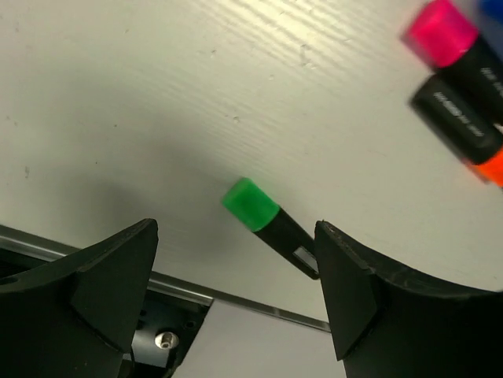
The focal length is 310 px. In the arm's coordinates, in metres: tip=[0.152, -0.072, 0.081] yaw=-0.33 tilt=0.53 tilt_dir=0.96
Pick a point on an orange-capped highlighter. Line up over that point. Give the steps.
Orange-capped highlighter: at (470, 131)
Going straight down, the gripper lands at: (222, 178)
Error right in the image: about 0.169 m
Error up in the image: about 0.031 m
Image right, in the arm's axes = (cos(yaw), sin(yaw)) = (cos(-0.33), sin(-0.33)) = (0.946, -0.324)
Image up, in the arm's axes = (-sin(yaw), cos(yaw)) = (0.324, 0.946)
Move = error right * image right + error up * image up = 0.169 * (0.946, -0.324) + 0.031 * (0.324, 0.946) = (0.170, -0.025) m
New position = tip + move = (0.152, -0.072) + (0.170, -0.025) = (0.322, -0.097) m
Length of the move = sqrt(0.170^2 + (-0.025)^2) = 0.172 m
Already lined up (within 0.02 m)? 0.172 >= 0.02, so no
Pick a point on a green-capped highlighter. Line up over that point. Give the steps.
Green-capped highlighter: at (250, 205)
Going straight down, the gripper lands at: (222, 178)
Error right in the image: about 0.017 m
Error up in the image: about -0.015 m
Image right, in the arm's axes = (cos(yaw), sin(yaw)) = (cos(-0.33), sin(-0.33)) = (0.946, -0.324)
Image up, in the arm's axes = (-sin(yaw), cos(yaw)) = (0.324, 0.946)
Move = error right * image right + error up * image up = 0.017 * (0.946, -0.324) + (-0.015) * (0.324, 0.946) = (0.011, -0.020) m
New position = tip + move = (0.152, -0.072) + (0.011, -0.020) = (0.163, -0.092) m
Length of the move = sqrt(0.011^2 + (-0.020)^2) = 0.023 m
Already lined up (within 0.02 m)? 0.023 >= 0.02, so no
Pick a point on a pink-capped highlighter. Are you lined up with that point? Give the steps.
Pink-capped highlighter: at (444, 35)
Going straight down, the gripper lands at: (222, 178)
Error right in the image: about 0.132 m
Error up in the image: about 0.090 m
Image right, in the arm's axes = (cos(yaw), sin(yaw)) = (cos(-0.33), sin(-0.33)) = (0.946, -0.324)
Image up, in the arm's axes = (-sin(yaw), cos(yaw)) = (0.324, 0.946)
Move = error right * image right + error up * image up = 0.132 * (0.946, -0.324) + 0.090 * (0.324, 0.946) = (0.154, 0.042) m
New position = tip + move = (0.152, -0.072) + (0.154, 0.042) = (0.306, -0.030) m
Length of the move = sqrt(0.154^2 + 0.042^2) = 0.160 m
Lined up (within 0.02 m)? 0.160 >= 0.02, so no
